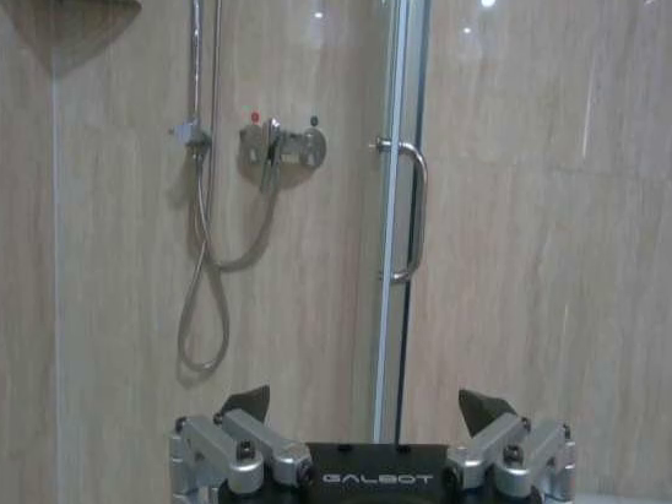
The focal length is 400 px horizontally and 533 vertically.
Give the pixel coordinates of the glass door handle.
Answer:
(423, 211)

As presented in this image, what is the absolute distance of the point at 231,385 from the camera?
1034 mm

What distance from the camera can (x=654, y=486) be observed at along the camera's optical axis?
3.347 feet

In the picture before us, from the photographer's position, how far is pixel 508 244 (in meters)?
0.993

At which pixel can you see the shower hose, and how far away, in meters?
(207, 288), 1.018 meters

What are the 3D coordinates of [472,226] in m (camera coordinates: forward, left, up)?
(0.992, -0.346, 0.049)

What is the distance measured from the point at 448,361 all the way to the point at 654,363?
21.14 inches

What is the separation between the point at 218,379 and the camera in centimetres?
103.4

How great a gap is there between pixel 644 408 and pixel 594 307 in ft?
0.822

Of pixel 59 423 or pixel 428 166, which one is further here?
pixel 59 423

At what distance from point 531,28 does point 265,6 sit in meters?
0.644

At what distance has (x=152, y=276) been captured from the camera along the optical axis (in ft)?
3.348

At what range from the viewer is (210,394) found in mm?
1037

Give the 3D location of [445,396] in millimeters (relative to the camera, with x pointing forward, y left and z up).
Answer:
(1020, -288, -283)

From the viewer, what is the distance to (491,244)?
3.261ft

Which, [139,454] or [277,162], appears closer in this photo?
[277,162]

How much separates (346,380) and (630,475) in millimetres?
782

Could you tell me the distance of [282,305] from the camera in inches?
40.02

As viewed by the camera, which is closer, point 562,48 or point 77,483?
point 562,48
